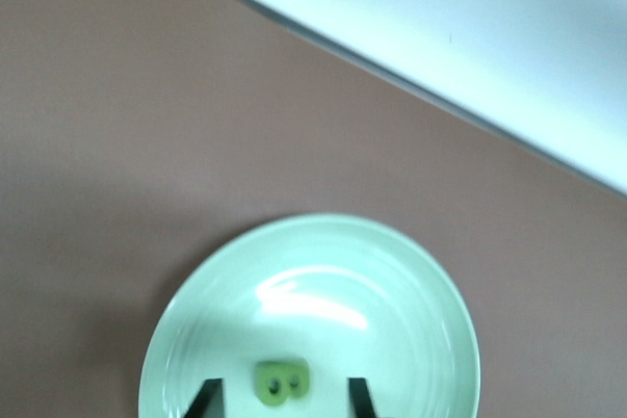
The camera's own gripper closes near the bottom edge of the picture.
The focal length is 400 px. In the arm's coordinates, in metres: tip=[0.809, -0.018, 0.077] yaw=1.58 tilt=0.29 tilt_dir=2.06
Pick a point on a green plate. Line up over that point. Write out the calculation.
Green plate: pixel (331, 295)
Where the gripper would land: (262, 359)
Offset right in the picture: about 0.040 m
Offset up in the picture: about 0.035 m
Picture right, in the arm's axes = (cos(yaw), sin(yaw)) = (cos(1.58), sin(1.58)) = (-0.009, 1.000)
Picture up, in the arm's axes = (-sin(yaw), cos(yaw)) = (-1.000, -0.009)
Move = offset right * picture right + offset up * picture up = 0.040 * (-0.009, 1.000) + 0.035 * (-1.000, -0.009) = (-0.035, 0.040) m
Target = tip + move = (0.809, -0.018) + (-0.035, 0.040) = (0.774, 0.022) m
Length of the move = sqrt((-0.035)^2 + 0.040^2) = 0.053 m
Lined up to begin with (within 0.02 m)? 0.053 >= 0.02, so no
